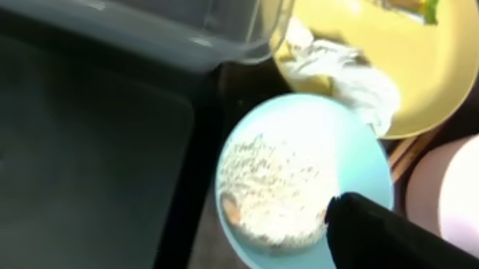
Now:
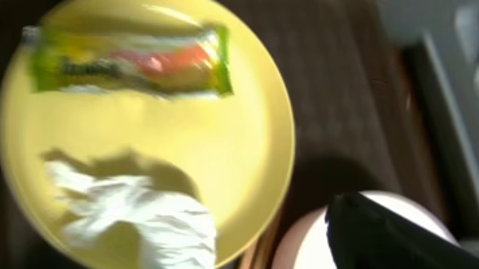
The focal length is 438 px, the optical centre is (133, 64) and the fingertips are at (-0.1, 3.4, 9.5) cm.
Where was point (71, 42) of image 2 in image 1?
out of view
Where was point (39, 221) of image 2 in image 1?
[274, 48]
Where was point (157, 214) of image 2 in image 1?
[357, 80]
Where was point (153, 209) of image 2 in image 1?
[355, 74]
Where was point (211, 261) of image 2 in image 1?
[386, 128]
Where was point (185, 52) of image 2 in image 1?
out of view
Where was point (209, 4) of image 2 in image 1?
out of view
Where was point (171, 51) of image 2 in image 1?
out of view
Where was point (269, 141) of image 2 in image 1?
[448, 72]
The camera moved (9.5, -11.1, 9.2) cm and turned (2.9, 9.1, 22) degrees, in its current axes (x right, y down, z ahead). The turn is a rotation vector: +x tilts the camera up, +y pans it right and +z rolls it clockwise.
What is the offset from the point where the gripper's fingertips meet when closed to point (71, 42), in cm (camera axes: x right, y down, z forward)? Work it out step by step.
In image 1: out of view, so can't triangulate
Estimated depth ≈ 27.1 cm
Right of the camera = (x − centre x) × depth ÷ focal length = (71 − 133) × 27.1 ÷ 438 = -3.8 cm
Down from the camera = (y − centre y) × depth ÷ focal length = (42 − 64) × 27.1 ÷ 438 = -1.4 cm
From the fingertips = (right, down, depth) − fingertips = (-3.8, -1.4, 27.1) − (-0.1, 3.4, 9.5) = (-3.7, -4.8, 17.6) cm
Between the fingers? no
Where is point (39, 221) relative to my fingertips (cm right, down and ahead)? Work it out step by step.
In image 1: (274, 48)
Lens distortion: small
Without the rotation = (274, 48) rotated by (-2.9, -9.1, -22) degrees = (190, 33)
Disparity in y = 33 − 221 = -188 px
Pixels from centre = 33 − 64 = -31 px
Depth = (focal length × move down − pixels from centre × move ahead) ÷ disparity = (438 × (-11.1) − (-31) × 9.2) ÷ (-188) = (-4861.8 − (-285.2)) ÷ (-188) = -4576.6 ÷ (-188) = 24.3 cm
Right of the camera ≈ -5.3 cm
Down from the camera ≈ 8.9 cm
From the fingertips = (right, down, depth) − fingertips = (-5.3, 8.9, 24.3) − (-0.1, 3.4, 9.5) = (-5.2, 5.5, 14.8) cm
Between the fingers? no
